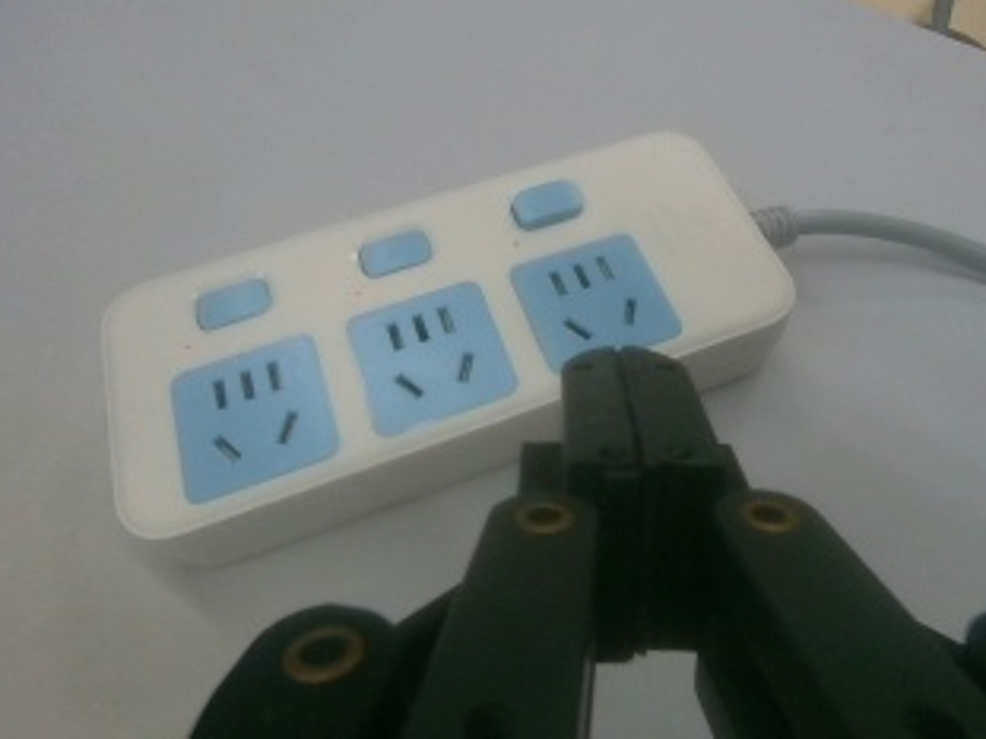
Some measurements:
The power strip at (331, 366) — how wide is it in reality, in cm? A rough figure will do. around 7 centimeters
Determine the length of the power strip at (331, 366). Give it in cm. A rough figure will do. around 17 centimeters
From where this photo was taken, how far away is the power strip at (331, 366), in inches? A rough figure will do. around 6 inches
